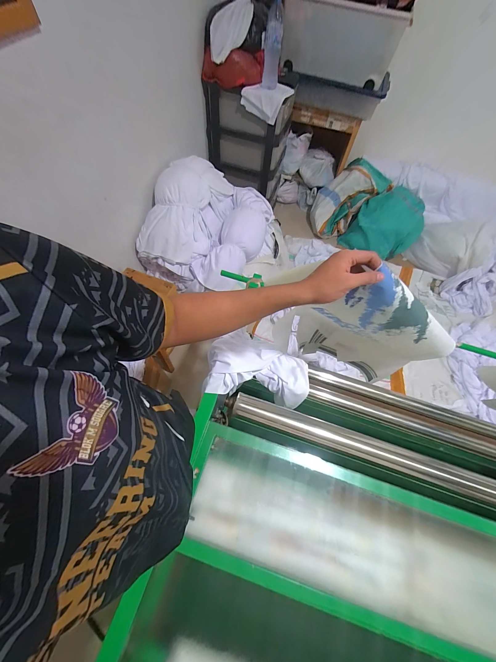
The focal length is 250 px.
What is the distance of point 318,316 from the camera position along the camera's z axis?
879mm

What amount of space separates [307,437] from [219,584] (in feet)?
2.90

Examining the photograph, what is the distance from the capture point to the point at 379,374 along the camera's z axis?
995 millimetres

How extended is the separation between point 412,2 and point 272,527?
8.086 ft

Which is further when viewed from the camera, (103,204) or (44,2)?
(103,204)

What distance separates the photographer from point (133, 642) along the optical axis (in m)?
0.68

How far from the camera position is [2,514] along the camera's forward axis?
156 millimetres

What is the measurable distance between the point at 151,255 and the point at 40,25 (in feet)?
2.57

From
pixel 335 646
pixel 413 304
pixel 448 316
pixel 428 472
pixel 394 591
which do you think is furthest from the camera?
pixel 448 316

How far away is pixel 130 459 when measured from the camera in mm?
254

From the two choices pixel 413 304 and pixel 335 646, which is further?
pixel 335 646

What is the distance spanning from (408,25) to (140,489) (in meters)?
2.31

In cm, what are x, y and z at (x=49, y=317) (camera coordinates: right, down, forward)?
(-15.0, -1.0, 18.7)

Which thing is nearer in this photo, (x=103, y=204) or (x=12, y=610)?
(x=12, y=610)

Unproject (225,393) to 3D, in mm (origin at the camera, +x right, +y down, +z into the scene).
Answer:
(-66, 179, 716)

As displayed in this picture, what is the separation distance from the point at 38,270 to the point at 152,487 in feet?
0.86

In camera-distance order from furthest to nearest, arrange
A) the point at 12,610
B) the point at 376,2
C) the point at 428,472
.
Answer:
the point at 376,2, the point at 428,472, the point at 12,610

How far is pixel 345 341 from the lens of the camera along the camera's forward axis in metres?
0.94

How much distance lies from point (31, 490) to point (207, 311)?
1.008 feet

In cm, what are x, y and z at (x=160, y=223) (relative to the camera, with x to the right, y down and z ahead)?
(-43.9, -54.0, 124.7)

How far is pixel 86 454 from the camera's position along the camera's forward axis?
203mm

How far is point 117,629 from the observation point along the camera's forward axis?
499 mm

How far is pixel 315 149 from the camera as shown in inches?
78.09
